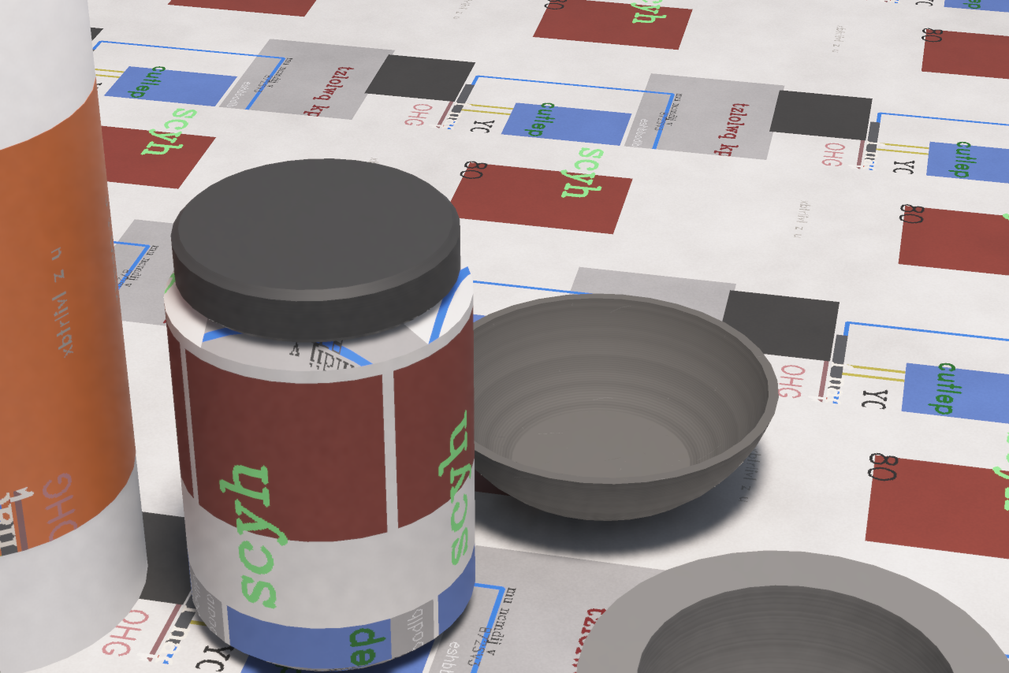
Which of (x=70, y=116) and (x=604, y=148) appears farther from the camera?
(x=604, y=148)

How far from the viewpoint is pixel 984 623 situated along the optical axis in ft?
1.991

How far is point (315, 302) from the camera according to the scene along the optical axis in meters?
0.525

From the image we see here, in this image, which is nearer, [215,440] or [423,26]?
[215,440]

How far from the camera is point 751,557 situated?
1.818 ft

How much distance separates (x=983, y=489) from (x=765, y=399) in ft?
0.245

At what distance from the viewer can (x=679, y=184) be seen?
83.1 centimetres

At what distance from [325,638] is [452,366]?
8.3 centimetres

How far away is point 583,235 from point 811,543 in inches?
7.72

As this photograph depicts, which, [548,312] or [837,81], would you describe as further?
[837,81]

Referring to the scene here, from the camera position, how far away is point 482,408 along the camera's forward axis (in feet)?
2.212

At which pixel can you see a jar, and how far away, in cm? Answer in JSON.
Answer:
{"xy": [324, 410], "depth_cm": 53.8}

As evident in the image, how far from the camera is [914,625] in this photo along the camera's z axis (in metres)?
0.531

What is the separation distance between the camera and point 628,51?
936 millimetres

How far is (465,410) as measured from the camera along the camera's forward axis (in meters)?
0.571

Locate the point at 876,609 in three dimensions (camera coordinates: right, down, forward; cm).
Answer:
(9.2, 6.8, 53.9)

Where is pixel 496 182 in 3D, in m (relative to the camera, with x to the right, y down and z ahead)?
(-0.003, -0.059, 0.832)

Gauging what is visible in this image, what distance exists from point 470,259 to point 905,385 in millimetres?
166
